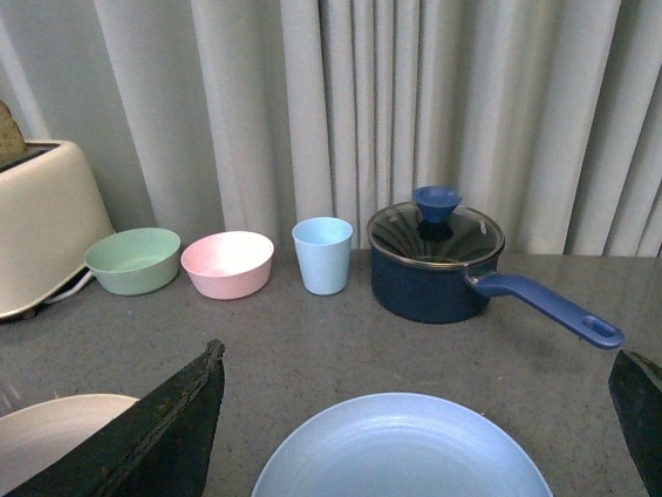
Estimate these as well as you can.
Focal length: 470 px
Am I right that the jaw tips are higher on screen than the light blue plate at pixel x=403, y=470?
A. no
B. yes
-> B
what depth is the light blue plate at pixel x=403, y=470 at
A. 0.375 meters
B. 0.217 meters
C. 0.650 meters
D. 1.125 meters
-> A
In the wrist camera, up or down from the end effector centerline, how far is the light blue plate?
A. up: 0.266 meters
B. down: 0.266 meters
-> B
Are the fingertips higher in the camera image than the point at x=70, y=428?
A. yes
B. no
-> A
